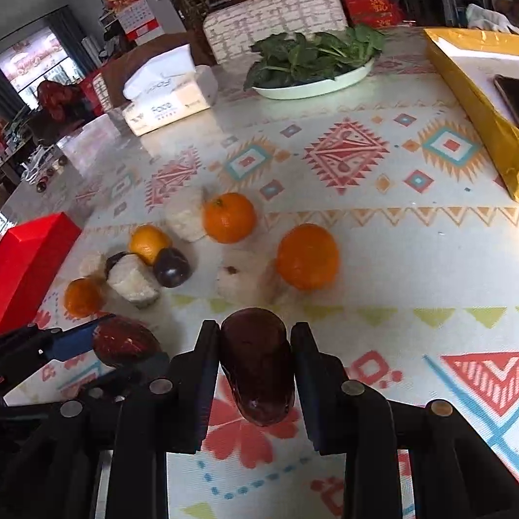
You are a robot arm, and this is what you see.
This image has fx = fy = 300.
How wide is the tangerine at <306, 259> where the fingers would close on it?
3.3cm.

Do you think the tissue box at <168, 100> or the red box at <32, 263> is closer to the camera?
The red box.

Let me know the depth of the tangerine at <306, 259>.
14.9cm.

